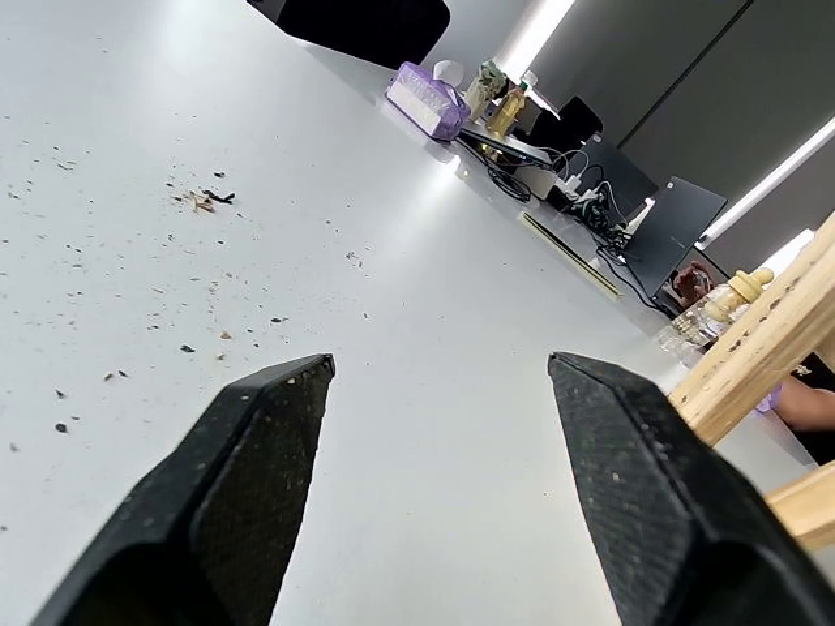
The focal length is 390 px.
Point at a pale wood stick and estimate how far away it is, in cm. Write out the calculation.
Location: (789, 320)
Endpoints: (749, 310), (802, 358)
Size in pixels = √((802 − 749)² + (358 − 310)²) = 72 px
Physical size ≈ 3.5 cm
Distance from the camera = focal length × physical size / size in pixels = 390 × 3.5 / 72 = 19.0 cm
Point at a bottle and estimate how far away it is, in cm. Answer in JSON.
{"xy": [711, 316], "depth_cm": 76.2}
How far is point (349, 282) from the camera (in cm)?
20.6
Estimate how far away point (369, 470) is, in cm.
13.6
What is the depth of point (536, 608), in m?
0.14
